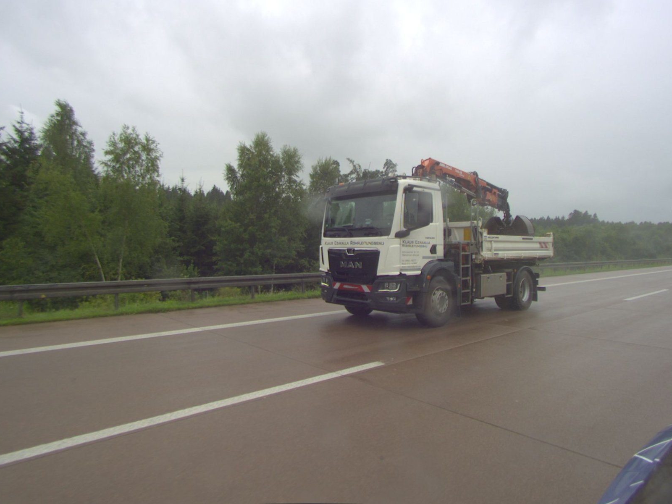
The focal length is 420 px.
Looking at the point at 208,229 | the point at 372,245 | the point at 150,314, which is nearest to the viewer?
the point at 372,245

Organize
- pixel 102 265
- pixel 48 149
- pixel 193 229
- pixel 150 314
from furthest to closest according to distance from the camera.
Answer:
pixel 48 149 → pixel 193 229 → pixel 102 265 → pixel 150 314

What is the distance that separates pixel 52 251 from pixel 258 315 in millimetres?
22594

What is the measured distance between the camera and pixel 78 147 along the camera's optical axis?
36342 millimetres

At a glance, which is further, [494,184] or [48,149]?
[48,149]

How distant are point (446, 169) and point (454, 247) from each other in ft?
6.90

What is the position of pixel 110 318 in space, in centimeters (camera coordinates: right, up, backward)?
(-508, -145, -912)

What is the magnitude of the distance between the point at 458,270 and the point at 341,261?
2974mm

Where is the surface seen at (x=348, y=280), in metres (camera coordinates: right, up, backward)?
(0.27, -0.59, -9.11)

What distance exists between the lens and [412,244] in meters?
8.01

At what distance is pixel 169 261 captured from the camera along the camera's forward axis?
93.1 ft

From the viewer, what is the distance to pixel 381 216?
32.9ft

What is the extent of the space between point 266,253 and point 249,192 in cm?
429

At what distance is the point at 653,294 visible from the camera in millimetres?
14128

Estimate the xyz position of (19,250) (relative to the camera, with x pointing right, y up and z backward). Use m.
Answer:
(-17.18, 0.05, -21.73)

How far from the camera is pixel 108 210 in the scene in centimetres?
2411

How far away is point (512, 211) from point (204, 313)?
9.58 meters

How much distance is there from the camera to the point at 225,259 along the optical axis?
29496 millimetres

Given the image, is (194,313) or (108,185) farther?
(108,185)

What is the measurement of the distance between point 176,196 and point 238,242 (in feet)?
36.4

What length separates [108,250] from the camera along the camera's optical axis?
2338cm

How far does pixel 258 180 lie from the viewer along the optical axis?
29150mm

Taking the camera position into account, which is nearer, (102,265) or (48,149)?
(102,265)
